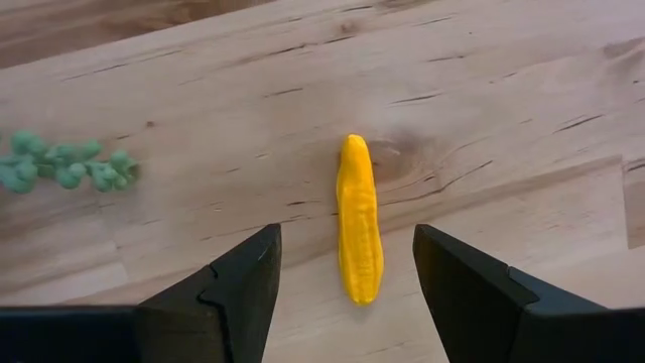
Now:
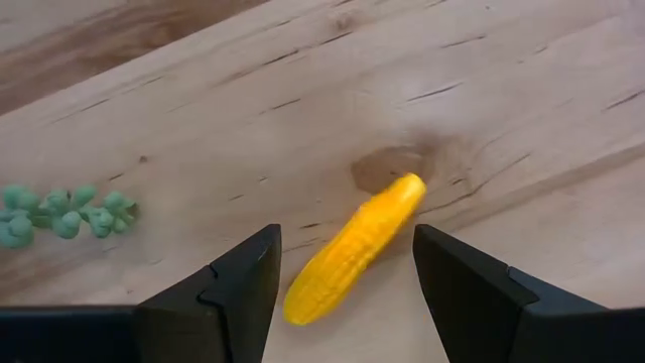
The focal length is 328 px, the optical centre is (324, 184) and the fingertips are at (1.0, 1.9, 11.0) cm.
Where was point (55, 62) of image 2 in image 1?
[79, 22]
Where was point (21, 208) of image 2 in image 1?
[30, 153]
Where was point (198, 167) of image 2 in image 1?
[200, 138]
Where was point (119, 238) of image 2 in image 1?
[118, 194]
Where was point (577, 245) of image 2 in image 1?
[523, 244]
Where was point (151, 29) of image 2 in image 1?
[174, 7]
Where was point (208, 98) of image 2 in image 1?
[218, 76]
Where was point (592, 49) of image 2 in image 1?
[551, 79]
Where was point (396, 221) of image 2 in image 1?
[375, 206]
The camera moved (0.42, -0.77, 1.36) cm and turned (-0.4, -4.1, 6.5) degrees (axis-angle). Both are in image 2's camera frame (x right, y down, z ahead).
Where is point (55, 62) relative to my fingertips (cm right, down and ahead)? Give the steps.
Match in image 1: (79, 22)
Lens distortion: small
Corrected for the turn = (79, 22) rotated by (0.4, 4.1, -6.5) degrees = (97, 54)
Disparity in x = 97 - 55 = 42 px
Pixels from centre = 97 - 324 = -227 px
Depth = (focal length × move right - pixels from centre × move ahead) / disparity = (328 × 0.42 - (-227) × 1.36) / 42 = (137.76 - (-308.72)) / 42 = 446.48 / 42 = 10.6 cm
Right of the camera = (x - centre x) × depth / focal length = (55 - 324) × 10.6 / 328 = -8.7 cm
Down from the camera = (y - centre y) × depth / focal length = (62 - 184) × 10.6 / 328 = -3.9 cm
Offset = (right, down, depth) - fingertips = (-8.7, -3.9, 10.6) - (1.0, 1.9, 11.0) = (-9.7, -5.8, -0.4) cm
If I closed now, would that point be between the fingertips? no
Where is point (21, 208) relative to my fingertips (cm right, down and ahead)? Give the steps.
Match in image 1: (30, 153)
Lens distortion: small
Corrected for the turn = (30, 153) rotated by (0.4, 4.1, -6.5) degrees = (68, 183)
Disparity in x = 68 - 21 = 47 px
Pixels from centre = 68 - 324 = -256 px
Depth = (focal length × move right - pixels from centre × move ahead) / disparity = (328 × 0.42 - (-256) × 1.36) / 47 = (137.76 - (-348.16)) / 47 = 485.92 / 47 = 10.3 cm
Right of the camera ≈ -9.7 cm
Down from the camera ≈ 0.8 cm
Offset = (right, down, depth) - fingertips = (-9.7, 0.8, 10.3) - (1.0, 1.9, 11.0) = (-10.7, -1.1, -0.7) cm
If I closed now, would that point be between the fingertips? no
